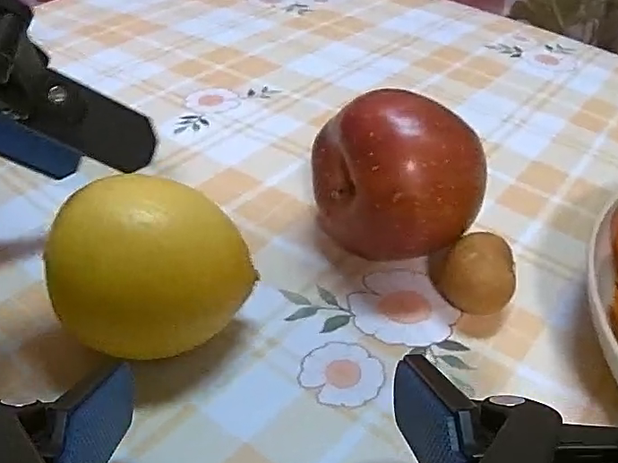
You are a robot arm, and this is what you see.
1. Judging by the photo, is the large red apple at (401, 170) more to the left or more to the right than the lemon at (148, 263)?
Right
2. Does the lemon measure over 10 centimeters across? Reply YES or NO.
NO
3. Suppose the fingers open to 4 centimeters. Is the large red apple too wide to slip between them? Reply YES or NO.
YES
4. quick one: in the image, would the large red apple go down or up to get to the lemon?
Down
